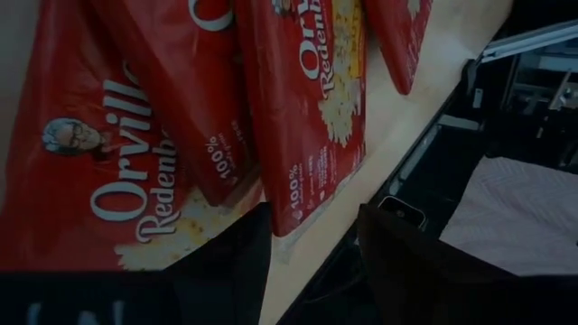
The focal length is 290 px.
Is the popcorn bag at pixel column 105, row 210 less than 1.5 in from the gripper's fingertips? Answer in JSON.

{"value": false}

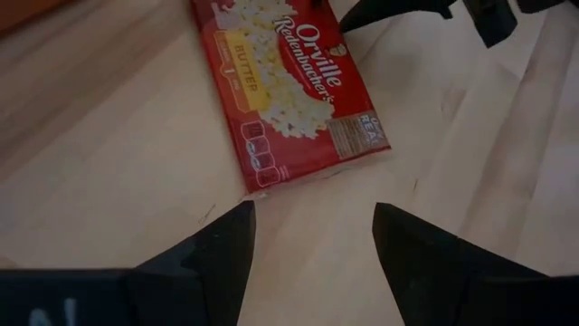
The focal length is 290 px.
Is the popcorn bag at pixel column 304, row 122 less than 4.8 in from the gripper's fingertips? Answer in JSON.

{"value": true}

